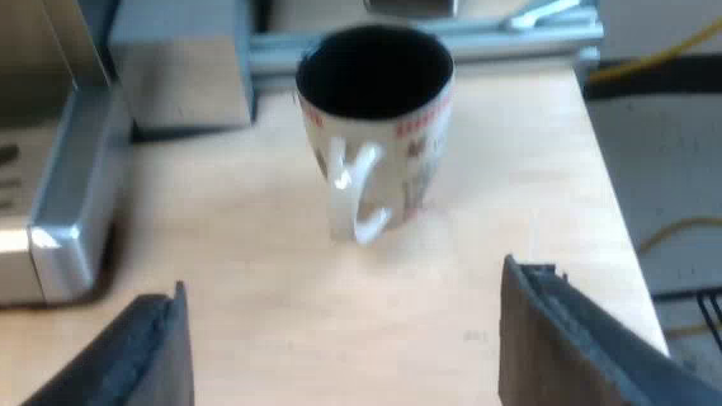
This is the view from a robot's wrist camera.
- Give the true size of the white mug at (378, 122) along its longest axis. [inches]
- Looks like 4.4 inches.
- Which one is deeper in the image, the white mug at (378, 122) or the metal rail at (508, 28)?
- The metal rail, by depth.
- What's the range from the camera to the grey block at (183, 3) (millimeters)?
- Maybe 499 millimeters.
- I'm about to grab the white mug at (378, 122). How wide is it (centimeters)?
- Maybe 7.4 centimeters.
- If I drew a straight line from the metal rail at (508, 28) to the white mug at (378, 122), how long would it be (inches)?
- Approximately 7.8 inches.
